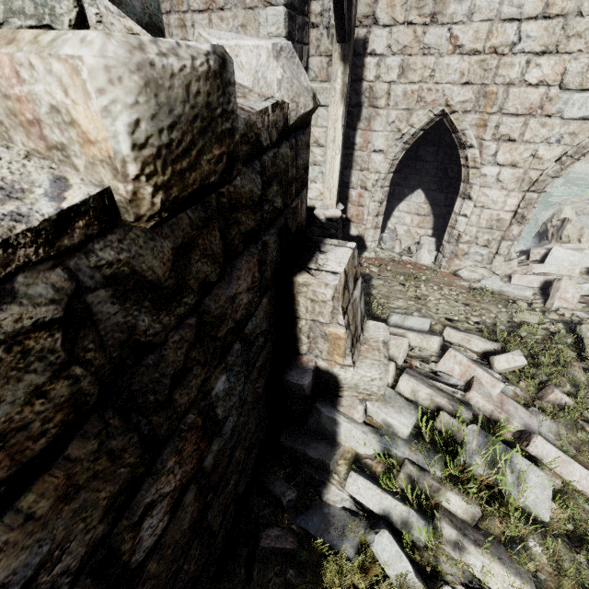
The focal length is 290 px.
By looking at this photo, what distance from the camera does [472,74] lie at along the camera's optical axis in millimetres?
5129

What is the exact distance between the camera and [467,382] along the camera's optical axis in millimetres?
3311

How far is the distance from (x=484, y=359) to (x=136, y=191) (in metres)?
4.46

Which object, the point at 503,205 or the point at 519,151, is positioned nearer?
the point at 519,151

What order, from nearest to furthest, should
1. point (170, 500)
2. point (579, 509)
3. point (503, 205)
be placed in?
point (170, 500), point (579, 509), point (503, 205)

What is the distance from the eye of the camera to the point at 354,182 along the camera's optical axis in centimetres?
701

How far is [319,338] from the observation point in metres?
2.73

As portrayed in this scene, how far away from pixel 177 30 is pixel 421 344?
739 cm

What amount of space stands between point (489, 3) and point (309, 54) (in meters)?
3.10

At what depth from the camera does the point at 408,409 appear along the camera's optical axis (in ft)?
9.77

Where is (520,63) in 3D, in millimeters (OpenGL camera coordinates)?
(3692, 3782, -4812)

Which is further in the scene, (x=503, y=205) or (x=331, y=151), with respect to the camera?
(x=503, y=205)

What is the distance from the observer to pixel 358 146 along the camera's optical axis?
6.55 metres

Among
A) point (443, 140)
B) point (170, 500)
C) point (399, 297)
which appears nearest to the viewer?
point (170, 500)

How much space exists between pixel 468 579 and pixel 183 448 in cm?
243

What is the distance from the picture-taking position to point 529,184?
220 inches

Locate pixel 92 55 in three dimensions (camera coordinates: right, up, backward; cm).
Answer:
(-43, 50, -62)

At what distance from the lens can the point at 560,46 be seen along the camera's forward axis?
4535mm

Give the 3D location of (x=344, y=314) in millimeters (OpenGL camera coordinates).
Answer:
(434, -171, -2549)

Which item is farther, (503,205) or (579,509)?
(503,205)

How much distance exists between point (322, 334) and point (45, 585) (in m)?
2.14

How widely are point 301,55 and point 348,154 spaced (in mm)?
2072

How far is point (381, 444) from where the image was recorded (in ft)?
9.07
